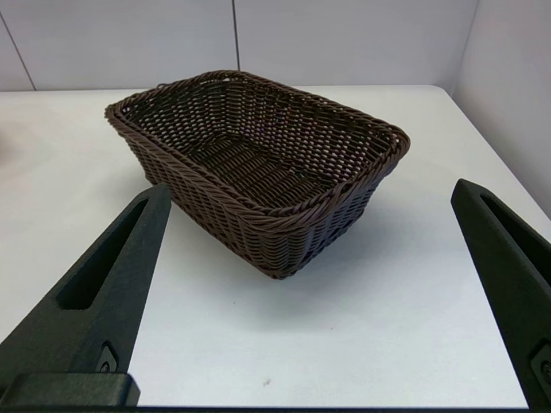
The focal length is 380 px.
Prompt: What's the spatial distance between the dark brown basket near (x=258, y=161) and point (x=61, y=67)?
Response: approx. 51.9 centimetres

Prompt: What's the spatial distance between point (x=424, y=46) and point (x=197, y=57)?
Response: approx. 44.7 centimetres

Prompt: What's the spatial distance between point (x=349, y=135) and point (x=282, y=144)?
Response: approx. 11.2 centimetres

